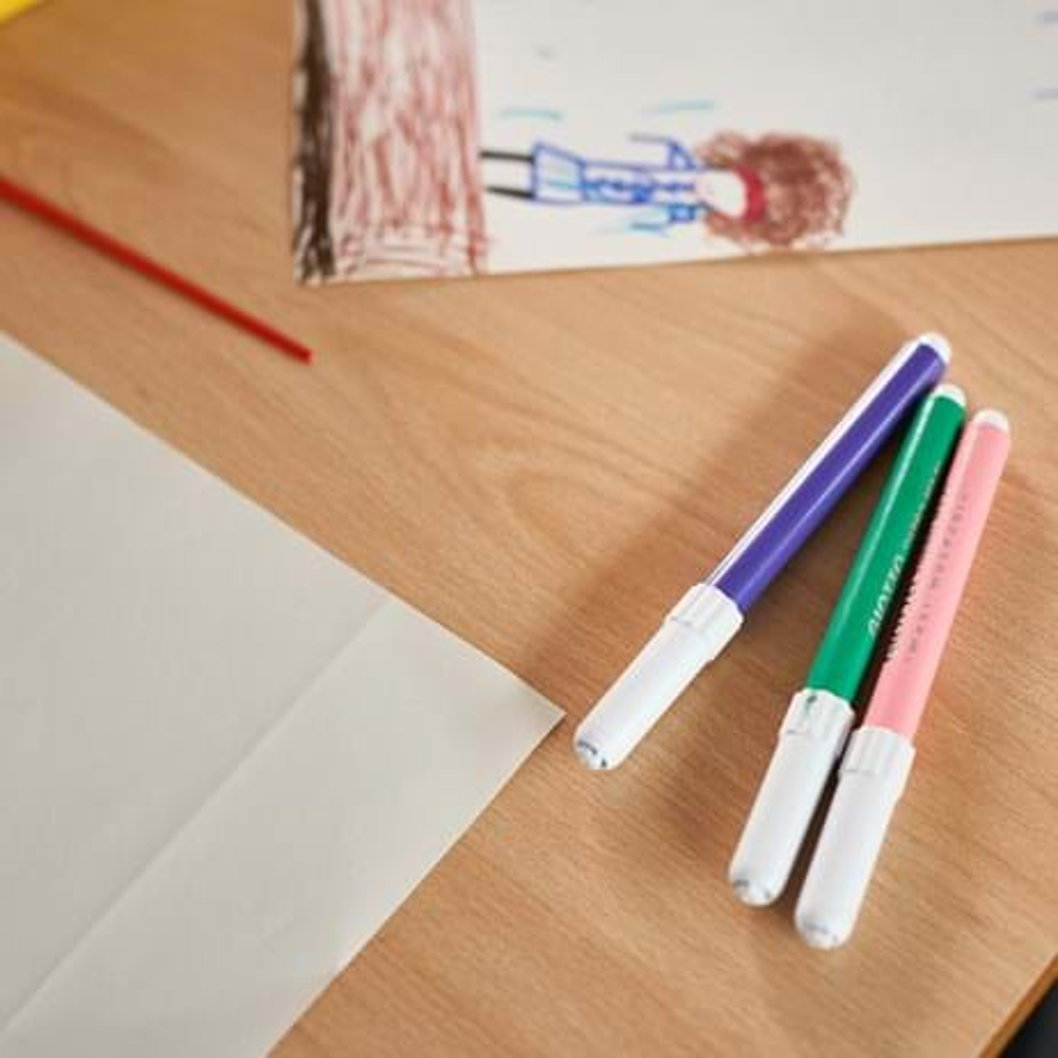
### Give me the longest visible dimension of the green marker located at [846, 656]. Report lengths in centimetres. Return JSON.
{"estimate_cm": 12.7}

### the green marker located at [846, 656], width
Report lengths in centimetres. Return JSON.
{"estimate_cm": 1.1}

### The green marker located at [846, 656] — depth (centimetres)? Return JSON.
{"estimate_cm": 52.0}

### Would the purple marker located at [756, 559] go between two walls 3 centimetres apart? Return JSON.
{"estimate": true}

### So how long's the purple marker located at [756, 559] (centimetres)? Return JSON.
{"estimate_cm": 13.0}

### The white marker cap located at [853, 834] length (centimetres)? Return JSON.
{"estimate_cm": 5.0}

